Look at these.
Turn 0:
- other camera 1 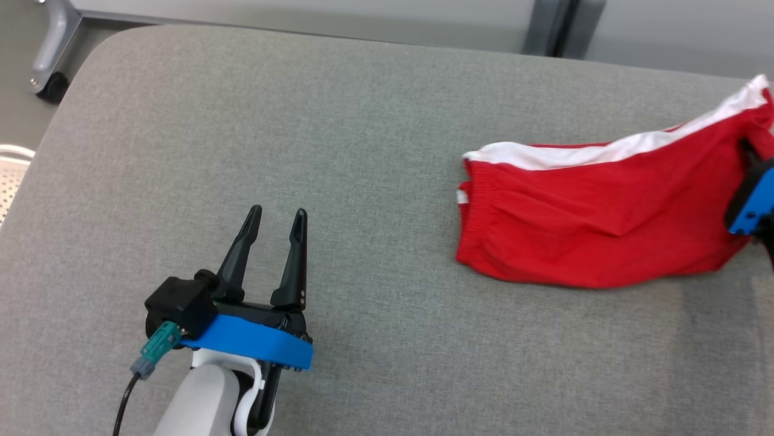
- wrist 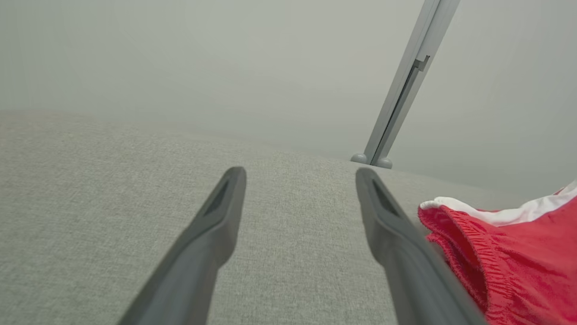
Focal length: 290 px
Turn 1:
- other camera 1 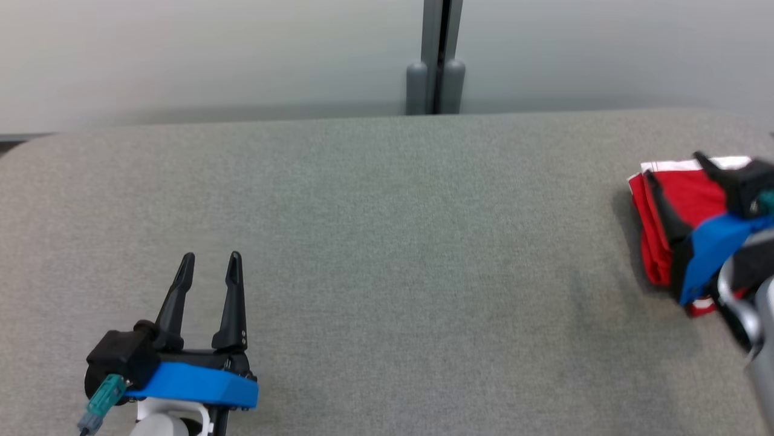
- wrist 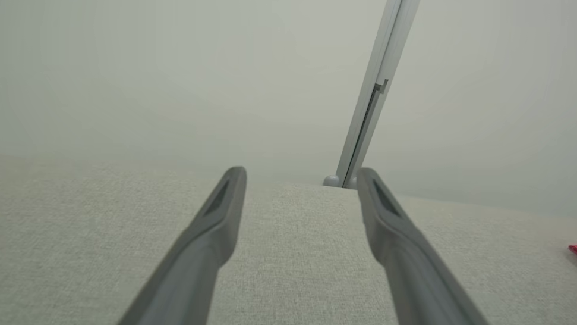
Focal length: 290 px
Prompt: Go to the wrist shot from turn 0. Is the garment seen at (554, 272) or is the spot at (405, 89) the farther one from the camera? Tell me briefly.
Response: I'd go with the spot at (405, 89).

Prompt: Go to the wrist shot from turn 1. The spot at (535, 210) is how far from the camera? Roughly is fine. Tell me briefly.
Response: The camera is 33 inches from the spot at (535, 210).

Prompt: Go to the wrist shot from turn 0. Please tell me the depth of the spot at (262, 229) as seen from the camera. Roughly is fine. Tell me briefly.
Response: Estimated at 10 inches.

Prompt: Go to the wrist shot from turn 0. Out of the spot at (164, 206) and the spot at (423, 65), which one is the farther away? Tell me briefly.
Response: Farther: the spot at (423, 65)

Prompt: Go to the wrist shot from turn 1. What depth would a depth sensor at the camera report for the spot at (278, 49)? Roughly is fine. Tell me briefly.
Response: About 24 inches.

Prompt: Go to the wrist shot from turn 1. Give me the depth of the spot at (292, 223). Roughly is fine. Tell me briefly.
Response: The camera is 13 inches from the spot at (292, 223).

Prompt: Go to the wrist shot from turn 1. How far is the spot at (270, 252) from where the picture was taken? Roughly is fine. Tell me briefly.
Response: That's 11 inches.

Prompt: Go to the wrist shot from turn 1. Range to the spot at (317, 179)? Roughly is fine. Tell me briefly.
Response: 30 inches.

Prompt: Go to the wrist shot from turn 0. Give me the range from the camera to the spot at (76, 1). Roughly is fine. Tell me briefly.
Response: It's roughly 23 inches from the lens.

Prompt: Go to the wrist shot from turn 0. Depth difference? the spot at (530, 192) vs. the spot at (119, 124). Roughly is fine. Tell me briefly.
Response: Looks like 15 inches.

